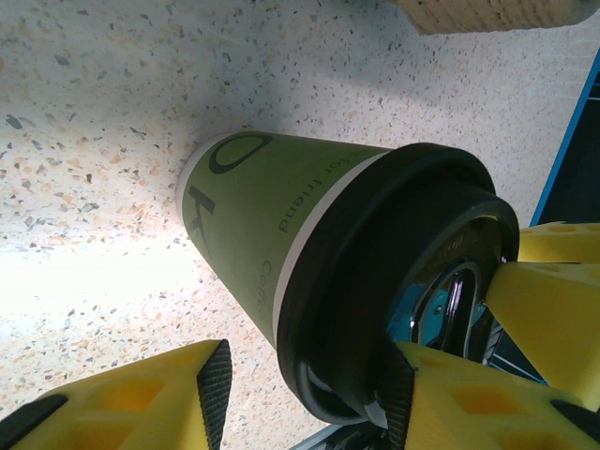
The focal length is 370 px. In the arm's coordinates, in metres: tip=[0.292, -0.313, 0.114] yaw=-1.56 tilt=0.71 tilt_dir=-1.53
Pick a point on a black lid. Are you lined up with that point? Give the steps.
Black lid: pixel (375, 281)
Spot straight below the gripper: (304, 358)
Gap right in the image ≈ 0.013 m
Gap up in the image ≈ 0.023 m
Image right, in the arm's axes = (cos(yaw), sin(yaw)) = (cos(-1.56), sin(-1.56)) = (0.011, -1.000)
Image up, in the arm's axes = (-sin(yaw), cos(yaw)) = (1.000, 0.011)
Move = gap right * image right + gap up * image up = 0.013 * (0.011, -1.000) + 0.023 * (1.000, 0.011) = (0.023, -0.013) m
Target = tip + move = (0.292, -0.313) + (0.023, -0.013) = (0.315, -0.326) m
Length of the move = sqrt(0.023^2 + (-0.013)^2) = 0.026 m
Lined up (within 0.02 m)? 0.026 >= 0.02, so no
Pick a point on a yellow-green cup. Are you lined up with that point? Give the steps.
Yellow-green cup: pixel (252, 215)
Spot straight below the gripper: (304, 358)
Gap right in the image ≈ 0.008 m, ignoring height (the point only appears left of the landing spot because of the viewpoint)
Gap up in the image ≈ 0.026 m
Image right, in the arm's axes = (cos(yaw), sin(yaw)) = (cos(-1.56), sin(-1.56)) = (0.011, -1.000)
Image up, in the arm's axes = (-sin(yaw), cos(yaw)) = (1.000, 0.011)
Move = gap right * image right + gap up * image up = 0.008 * (0.011, -1.000) + 0.026 * (1.000, 0.011) = (0.026, -0.008) m
Target = tip + move = (0.292, -0.313) + (0.026, -0.008) = (0.318, -0.321) m
Length of the move = sqrt(0.026^2 + (-0.008)^2) = 0.027 m
Lined up (within 0.02 m)? 0.027 >= 0.02, so no
